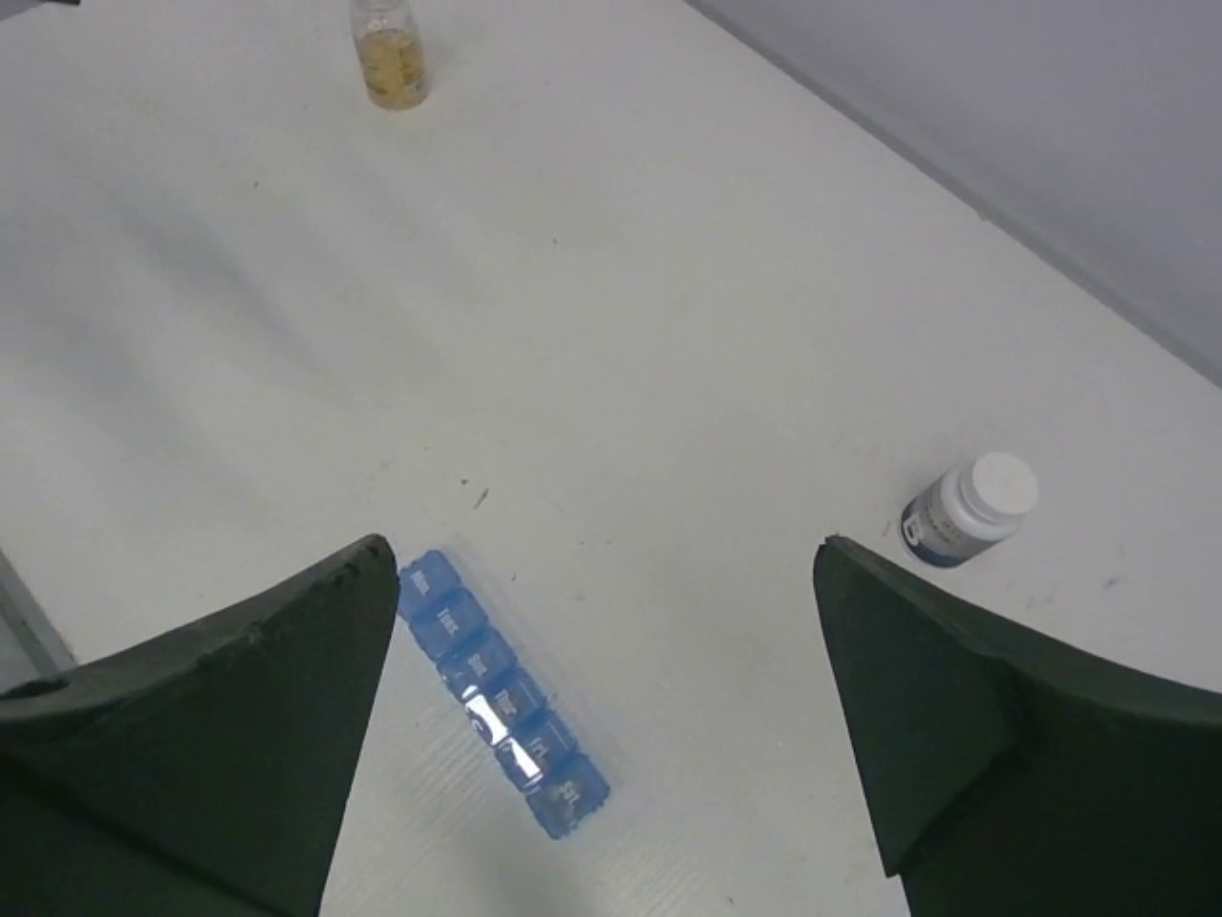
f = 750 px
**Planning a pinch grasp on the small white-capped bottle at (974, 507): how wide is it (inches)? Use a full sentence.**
A grasp on the small white-capped bottle at (974, 507) requires a jaw opening of about 1.9 inches.

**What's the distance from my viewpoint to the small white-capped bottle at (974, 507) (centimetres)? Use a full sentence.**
From the viewpoint of this photo, the small white-capped bottle at (974, 507) is 41.4 centimetres away.

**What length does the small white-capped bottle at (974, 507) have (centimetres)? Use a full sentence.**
At its longest, the small white-capped bottle at (974, 507) measures roughly 8.6 centimetres.

